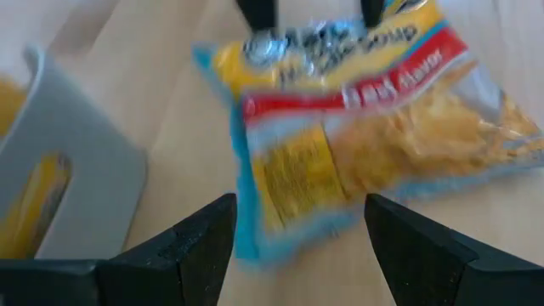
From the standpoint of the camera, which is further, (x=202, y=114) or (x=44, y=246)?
(x=202, y=114)

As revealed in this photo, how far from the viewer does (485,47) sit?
173mm

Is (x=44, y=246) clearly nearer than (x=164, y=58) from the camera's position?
Yes

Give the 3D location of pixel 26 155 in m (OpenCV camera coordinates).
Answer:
(-0.088, 0.000, 0.096)

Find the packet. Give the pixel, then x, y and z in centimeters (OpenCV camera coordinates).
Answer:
(365, 127), at (4.0, -1.2, 12.1)

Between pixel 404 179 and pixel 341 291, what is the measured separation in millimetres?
59

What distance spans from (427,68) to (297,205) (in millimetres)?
87

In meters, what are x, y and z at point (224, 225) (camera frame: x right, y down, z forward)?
(-0.016, 0.022, 0.088)

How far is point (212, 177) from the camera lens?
0.163 m

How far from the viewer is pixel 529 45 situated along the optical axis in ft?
0.554

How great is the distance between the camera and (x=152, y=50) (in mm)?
223

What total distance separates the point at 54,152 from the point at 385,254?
0.128 meters

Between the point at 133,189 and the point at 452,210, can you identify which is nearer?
the point at 452,210

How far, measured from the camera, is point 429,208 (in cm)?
13.6

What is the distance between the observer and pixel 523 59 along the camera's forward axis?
16.5cm

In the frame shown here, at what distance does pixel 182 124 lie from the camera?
0.605 ft

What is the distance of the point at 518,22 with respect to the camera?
17.8 centimetres

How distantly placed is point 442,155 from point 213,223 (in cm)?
9.9
